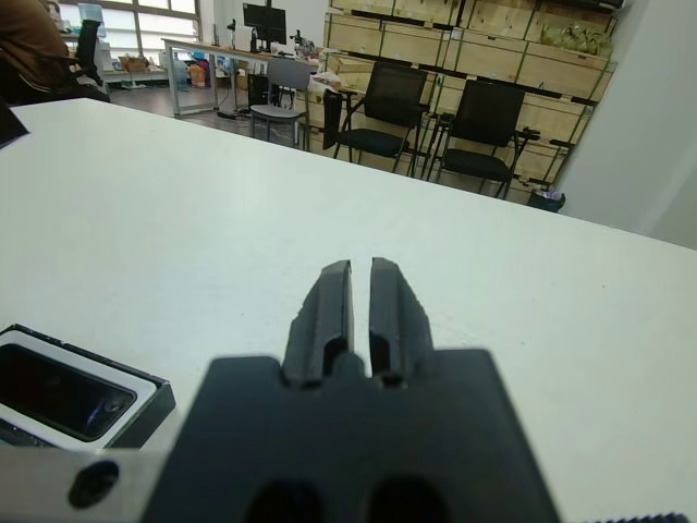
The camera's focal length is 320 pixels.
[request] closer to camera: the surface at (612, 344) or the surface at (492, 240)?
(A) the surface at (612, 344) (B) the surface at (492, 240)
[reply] (A)
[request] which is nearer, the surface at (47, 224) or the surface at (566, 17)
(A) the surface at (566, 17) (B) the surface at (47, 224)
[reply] (B)
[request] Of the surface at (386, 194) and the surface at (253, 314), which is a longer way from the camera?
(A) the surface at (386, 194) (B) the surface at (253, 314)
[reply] (A)
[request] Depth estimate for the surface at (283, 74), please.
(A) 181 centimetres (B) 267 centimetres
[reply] (B)
